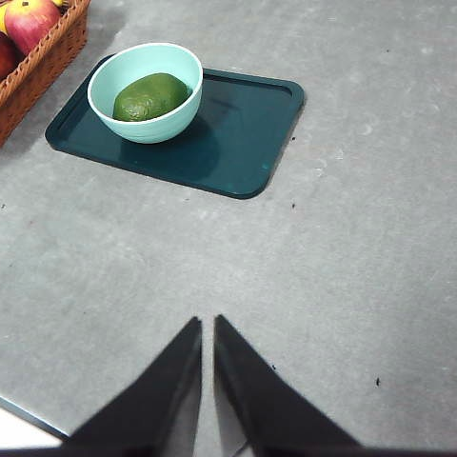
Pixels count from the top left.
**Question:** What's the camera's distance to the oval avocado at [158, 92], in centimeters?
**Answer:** about 43.8 centimeters

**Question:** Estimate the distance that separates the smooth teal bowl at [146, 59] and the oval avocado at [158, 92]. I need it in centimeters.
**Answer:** about 6.0 centimeters

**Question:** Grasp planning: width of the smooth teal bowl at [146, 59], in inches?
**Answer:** about 4.5 inches

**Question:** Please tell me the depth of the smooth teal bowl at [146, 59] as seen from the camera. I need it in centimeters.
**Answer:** about 47.2 centimeters

